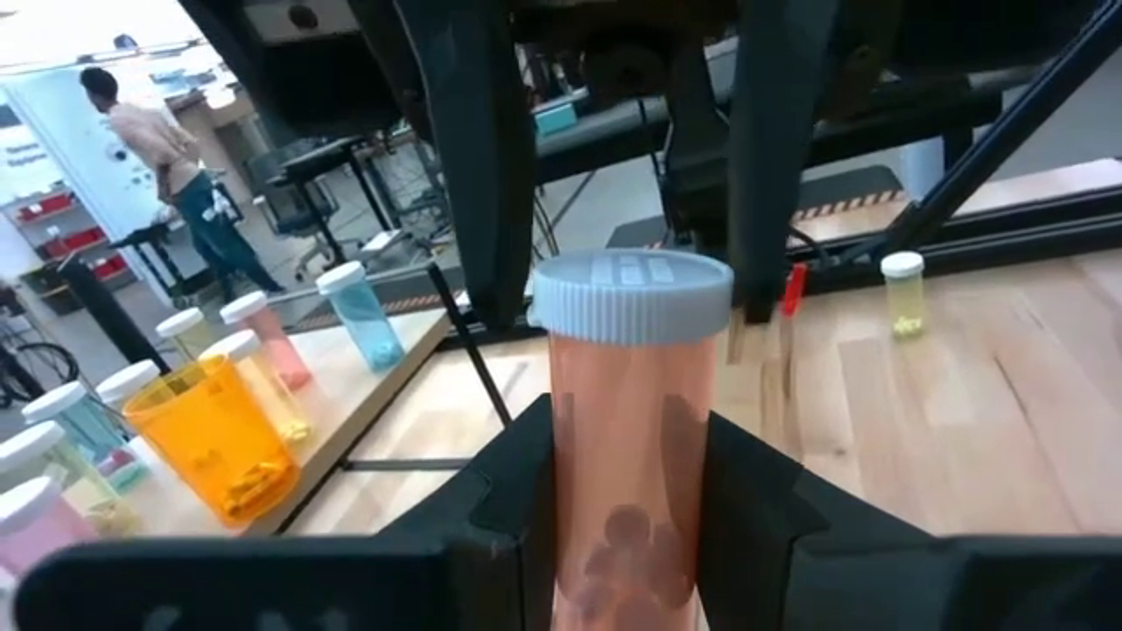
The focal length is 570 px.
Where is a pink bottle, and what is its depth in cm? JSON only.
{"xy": [248, 312], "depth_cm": 33.6}
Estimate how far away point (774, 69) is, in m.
0.077
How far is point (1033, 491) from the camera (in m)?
0.290
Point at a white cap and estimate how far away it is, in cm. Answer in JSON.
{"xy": [617, 297], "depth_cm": 7.5}
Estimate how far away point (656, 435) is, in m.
0.080
